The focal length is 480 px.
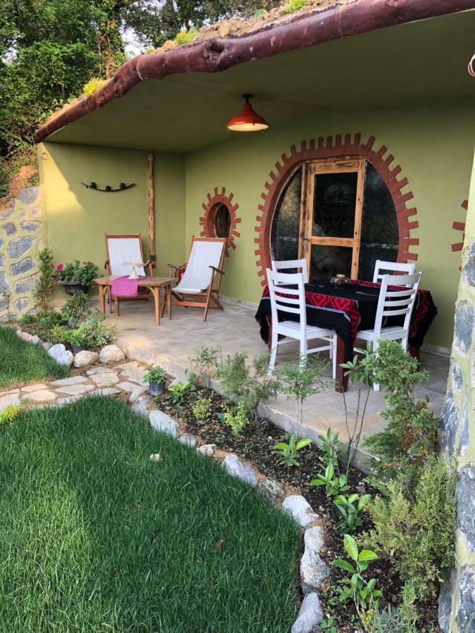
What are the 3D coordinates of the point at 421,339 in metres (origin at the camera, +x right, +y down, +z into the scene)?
(1.58, 0.20, 4.09)

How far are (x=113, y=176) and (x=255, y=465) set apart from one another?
6156 millimetres

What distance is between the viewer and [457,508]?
62.7 inches

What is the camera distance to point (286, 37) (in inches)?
114

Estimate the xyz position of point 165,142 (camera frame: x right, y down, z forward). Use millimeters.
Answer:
(-1090, -2644, 7230)

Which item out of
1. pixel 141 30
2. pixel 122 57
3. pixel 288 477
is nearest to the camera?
pixel 288 477

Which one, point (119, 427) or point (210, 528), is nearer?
point (210, 528)

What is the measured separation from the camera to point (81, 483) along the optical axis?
2.51 metres

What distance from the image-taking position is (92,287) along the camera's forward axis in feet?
24.9

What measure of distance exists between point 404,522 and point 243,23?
10.4 feet

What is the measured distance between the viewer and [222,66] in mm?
3311

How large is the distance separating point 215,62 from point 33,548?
10.2 feet

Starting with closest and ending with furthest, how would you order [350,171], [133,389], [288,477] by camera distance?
[288,477], [133,389], [350,171]

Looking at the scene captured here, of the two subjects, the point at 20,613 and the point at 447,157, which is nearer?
the point at 20,613

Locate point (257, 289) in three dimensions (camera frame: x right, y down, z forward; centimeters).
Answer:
(29, -39, 694)

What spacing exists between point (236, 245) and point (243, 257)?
24 cm

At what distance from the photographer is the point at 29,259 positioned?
6.86 meters

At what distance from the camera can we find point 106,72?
28.5 feet

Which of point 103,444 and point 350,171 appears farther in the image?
point 350,171

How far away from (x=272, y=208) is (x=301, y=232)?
0.61 metres

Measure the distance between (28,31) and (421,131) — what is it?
782 cm

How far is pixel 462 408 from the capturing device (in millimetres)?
1675

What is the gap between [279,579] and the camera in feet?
6.25
